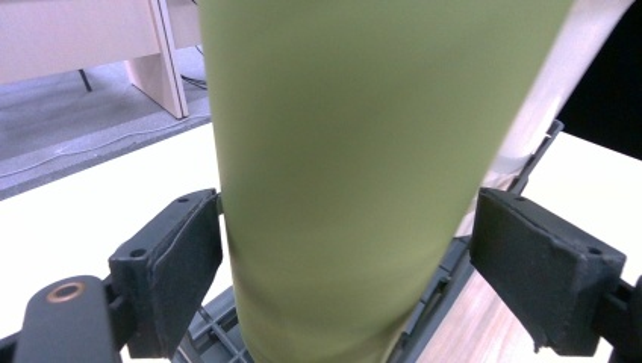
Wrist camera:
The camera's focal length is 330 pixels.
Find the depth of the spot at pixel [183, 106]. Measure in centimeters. 158.5
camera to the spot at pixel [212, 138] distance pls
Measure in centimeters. 35.2
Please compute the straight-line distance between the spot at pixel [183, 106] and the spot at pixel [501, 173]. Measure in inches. 64.8
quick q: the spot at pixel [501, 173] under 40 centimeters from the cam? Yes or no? Yes.
